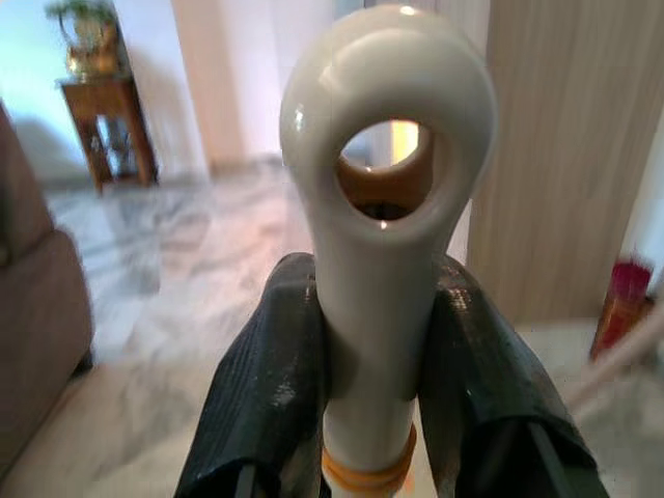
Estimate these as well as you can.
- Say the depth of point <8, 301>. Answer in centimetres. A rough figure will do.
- 83 centimetres.
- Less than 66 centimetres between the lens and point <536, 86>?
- No.
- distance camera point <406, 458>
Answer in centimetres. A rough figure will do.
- 10 centimetres.
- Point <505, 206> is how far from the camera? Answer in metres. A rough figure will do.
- 1.03 metres.
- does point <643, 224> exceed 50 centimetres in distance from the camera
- Yes.
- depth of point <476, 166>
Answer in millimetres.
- 61 millimetres.
